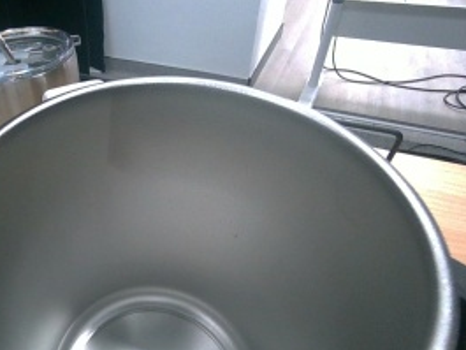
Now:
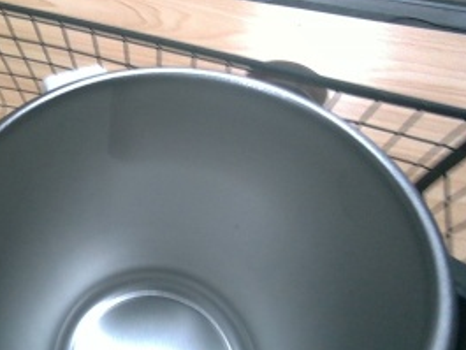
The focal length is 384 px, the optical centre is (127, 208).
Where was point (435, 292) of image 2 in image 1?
on the gripper
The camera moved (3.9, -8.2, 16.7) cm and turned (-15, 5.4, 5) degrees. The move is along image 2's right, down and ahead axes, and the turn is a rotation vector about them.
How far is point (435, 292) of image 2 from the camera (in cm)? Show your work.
In image 1: it moves with the camera, so can't triangulate
Estimated depth ≈ 6.2 cm
